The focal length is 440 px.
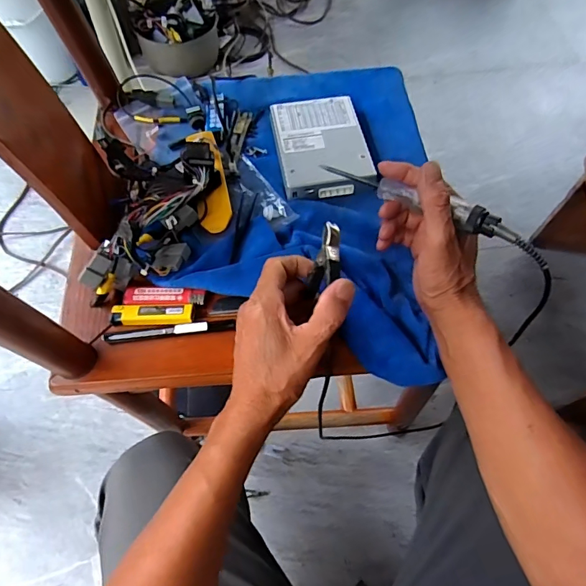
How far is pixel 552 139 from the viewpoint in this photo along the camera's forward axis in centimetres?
111.5

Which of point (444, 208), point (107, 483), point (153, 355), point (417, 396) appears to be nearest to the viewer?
point (444, 208)

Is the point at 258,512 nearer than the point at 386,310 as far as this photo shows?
No

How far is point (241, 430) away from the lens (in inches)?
13.29

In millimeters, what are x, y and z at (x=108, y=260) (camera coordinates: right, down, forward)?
(-177, -31, 424)

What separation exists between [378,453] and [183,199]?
1.896 feet

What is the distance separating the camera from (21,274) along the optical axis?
0.929 meters

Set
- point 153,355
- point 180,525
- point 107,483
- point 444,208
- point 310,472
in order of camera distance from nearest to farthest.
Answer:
point 180,525 → point 444,208 → point 153,355 → point 107,483 → point 310,472

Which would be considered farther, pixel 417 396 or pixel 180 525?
pixel 417 396

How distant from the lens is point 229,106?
0.578m

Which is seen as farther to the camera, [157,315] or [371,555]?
[371,555]

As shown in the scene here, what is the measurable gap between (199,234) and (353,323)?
0.646 ft

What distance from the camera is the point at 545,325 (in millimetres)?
915

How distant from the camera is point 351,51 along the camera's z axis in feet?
4.121

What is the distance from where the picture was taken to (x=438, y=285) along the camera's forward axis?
38.4 centimetres

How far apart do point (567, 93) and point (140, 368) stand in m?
1.254

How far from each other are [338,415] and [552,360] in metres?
0.483

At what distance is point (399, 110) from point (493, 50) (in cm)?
94.4

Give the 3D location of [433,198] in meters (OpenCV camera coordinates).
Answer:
(0.117, -0.079, 0.367)

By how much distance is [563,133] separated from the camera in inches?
43.57

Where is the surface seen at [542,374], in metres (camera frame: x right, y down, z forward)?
(0.491, 0.161, 0.869)

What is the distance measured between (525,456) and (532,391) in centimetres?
4.9

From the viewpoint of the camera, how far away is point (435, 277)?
1.259ft
